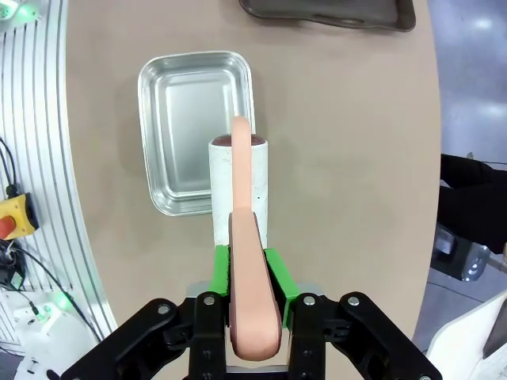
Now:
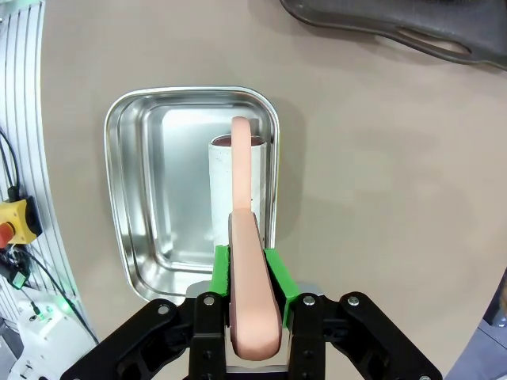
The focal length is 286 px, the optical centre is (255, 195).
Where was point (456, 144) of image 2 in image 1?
[367, 84]
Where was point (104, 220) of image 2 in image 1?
[119, 169]
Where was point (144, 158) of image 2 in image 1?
[155, 113]
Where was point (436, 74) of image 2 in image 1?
[343, 41]
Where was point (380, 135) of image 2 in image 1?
[311, 82]
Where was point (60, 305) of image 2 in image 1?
[58, 303]
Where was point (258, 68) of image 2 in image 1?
[228, 48]
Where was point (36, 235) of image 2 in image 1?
[34, 229]
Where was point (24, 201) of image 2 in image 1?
[23, 196]
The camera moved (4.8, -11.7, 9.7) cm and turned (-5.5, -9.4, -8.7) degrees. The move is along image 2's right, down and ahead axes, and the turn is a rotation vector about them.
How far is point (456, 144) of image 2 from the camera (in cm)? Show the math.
Same point in image 1: (367, 84)
Lens distortion: too large to triangulate
Depth by eye: about 23.6 cm
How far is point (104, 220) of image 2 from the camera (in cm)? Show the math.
Same point in image 1: (119, 169)
Lens distortion: too large to triangulate
Depth by eye: about 27.4 cm
